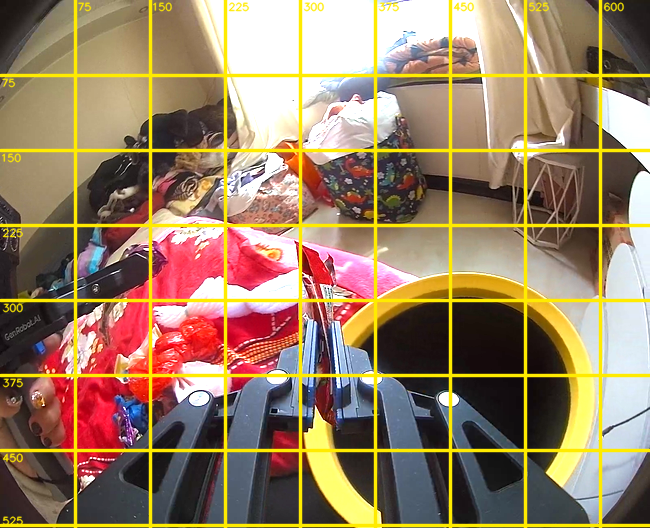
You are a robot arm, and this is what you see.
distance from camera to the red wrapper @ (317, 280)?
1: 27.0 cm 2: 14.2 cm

2

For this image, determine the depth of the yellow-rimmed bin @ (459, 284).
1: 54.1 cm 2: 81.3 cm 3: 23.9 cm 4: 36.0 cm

3

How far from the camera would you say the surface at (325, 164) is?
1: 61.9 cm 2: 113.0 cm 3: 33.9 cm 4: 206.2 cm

2

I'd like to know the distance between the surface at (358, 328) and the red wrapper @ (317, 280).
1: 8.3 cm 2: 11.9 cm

2

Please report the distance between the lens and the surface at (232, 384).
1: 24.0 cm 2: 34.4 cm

1

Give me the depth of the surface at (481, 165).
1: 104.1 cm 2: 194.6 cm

1

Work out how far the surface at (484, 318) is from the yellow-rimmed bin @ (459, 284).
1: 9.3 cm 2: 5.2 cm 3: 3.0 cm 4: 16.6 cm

2

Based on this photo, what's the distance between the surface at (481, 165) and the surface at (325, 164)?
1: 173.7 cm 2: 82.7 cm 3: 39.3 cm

2

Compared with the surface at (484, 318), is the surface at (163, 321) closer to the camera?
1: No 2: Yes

1

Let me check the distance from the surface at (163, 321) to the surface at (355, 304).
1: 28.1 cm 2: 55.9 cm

1

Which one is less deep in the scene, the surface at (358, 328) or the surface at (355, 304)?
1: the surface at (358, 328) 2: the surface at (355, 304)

1

